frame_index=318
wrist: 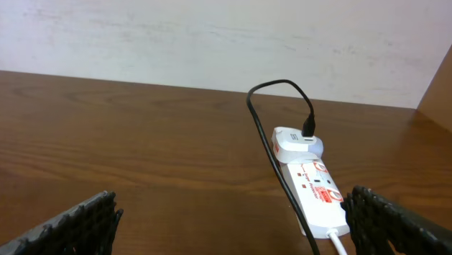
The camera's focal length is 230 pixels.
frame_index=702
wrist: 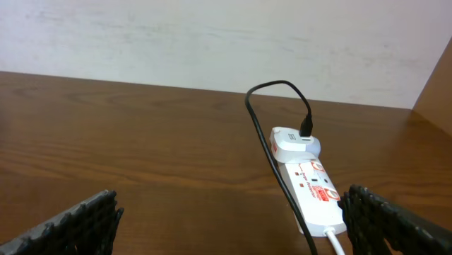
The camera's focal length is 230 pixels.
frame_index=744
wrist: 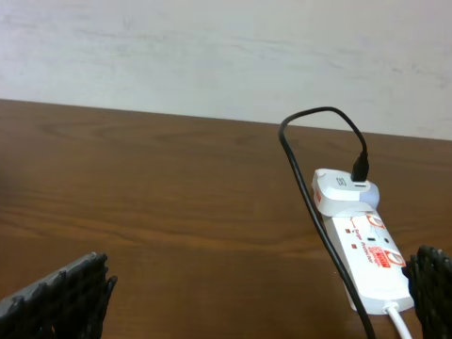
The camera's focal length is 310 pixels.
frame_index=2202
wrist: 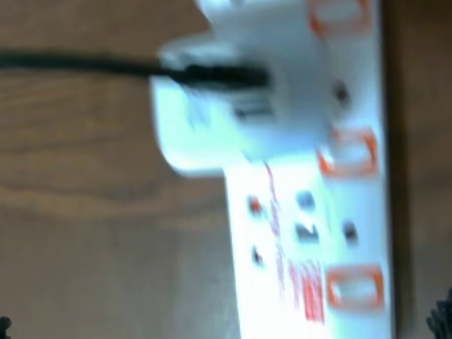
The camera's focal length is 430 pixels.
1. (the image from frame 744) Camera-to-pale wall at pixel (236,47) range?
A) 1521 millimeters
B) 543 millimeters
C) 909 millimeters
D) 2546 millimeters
B
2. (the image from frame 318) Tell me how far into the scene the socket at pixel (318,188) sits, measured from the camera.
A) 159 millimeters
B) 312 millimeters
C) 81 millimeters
B
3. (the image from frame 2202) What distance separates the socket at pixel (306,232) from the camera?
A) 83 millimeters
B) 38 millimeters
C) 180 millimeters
C
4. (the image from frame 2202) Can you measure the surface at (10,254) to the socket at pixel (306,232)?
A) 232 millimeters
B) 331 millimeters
A
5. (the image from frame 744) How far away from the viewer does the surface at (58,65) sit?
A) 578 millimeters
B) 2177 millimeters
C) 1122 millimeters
A
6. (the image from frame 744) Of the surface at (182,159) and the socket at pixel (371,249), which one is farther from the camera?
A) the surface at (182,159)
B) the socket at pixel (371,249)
A
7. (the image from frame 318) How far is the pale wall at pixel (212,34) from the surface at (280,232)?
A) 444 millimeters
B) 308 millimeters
A
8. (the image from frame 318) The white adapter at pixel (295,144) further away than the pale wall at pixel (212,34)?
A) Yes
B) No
B
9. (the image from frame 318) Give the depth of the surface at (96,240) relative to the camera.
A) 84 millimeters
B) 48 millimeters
A
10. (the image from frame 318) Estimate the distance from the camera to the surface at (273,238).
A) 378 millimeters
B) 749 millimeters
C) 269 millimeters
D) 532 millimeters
C
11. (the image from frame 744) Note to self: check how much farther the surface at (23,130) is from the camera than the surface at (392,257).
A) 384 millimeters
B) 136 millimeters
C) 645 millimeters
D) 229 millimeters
D
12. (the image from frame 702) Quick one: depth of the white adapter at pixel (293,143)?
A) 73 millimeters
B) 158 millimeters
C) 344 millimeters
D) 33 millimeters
C
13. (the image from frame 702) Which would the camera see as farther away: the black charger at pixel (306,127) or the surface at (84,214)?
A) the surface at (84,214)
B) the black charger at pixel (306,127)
B
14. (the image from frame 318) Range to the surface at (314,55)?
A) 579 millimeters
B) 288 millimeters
A
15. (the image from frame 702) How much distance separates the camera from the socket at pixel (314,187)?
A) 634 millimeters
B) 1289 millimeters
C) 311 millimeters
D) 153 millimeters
C
